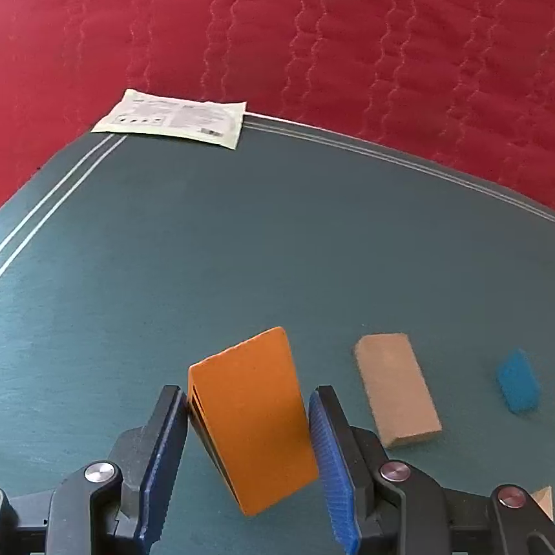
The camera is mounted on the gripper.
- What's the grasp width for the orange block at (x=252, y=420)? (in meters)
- 0.031 m.
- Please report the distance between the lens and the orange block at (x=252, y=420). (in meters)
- 0.109 m.
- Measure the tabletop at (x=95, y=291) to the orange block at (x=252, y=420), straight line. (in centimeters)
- 14.1 cm.
